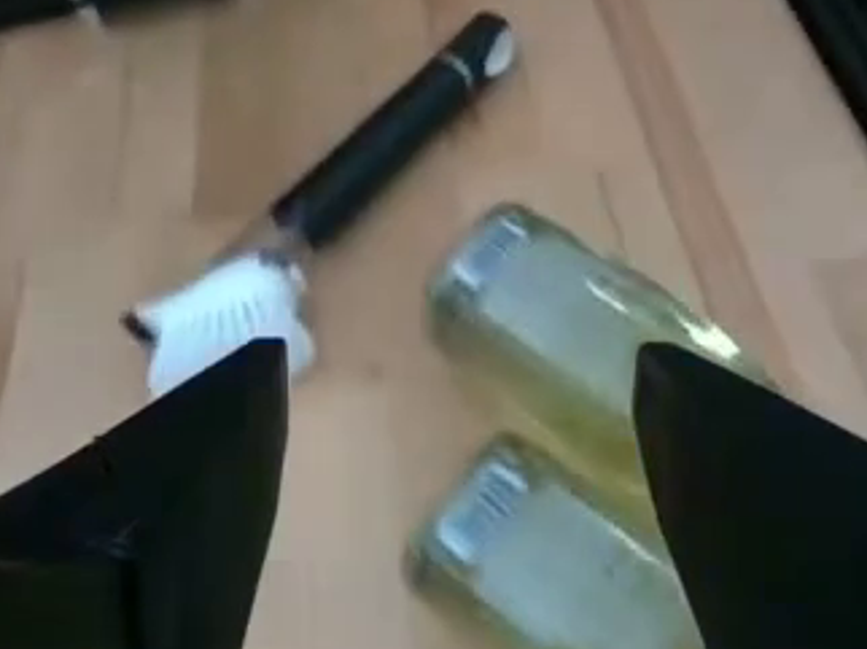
Gripper needs to go left or right to reach the brush at [235, 305]? Use a full sentence. -> To reach the brush at [235, 305], the hand has to go left.
Distance from the jaw tips to the brush at [235, 305] along the approach axis (mm)? Use a full sentence. -> The approach depth from the fingertips to the brush at [235, 305] is about 263 mm.
What's the approach distance from the fingertips to the handle at [415, 114] (mm)? Use a full sentence. -> Counting only the direction the gripper points, the handle at [415, 114] is ahead of the jaw tips by 351 mm.
